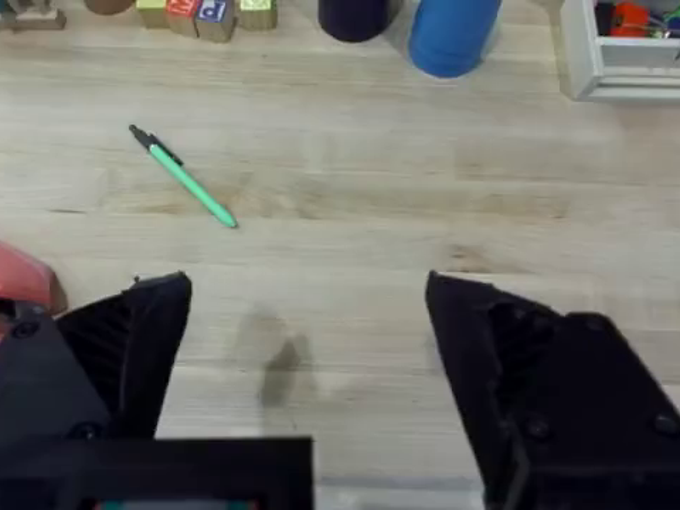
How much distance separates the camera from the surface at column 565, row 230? Roughly 0.489 m.
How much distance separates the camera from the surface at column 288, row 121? Roughly 0.505 m.
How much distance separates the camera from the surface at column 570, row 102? Roughly 0.530 m.
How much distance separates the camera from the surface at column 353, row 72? Roughly 0.525 m.
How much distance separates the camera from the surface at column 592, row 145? Roughly 0.517 m.
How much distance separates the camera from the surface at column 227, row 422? Roughly 0.422 m.
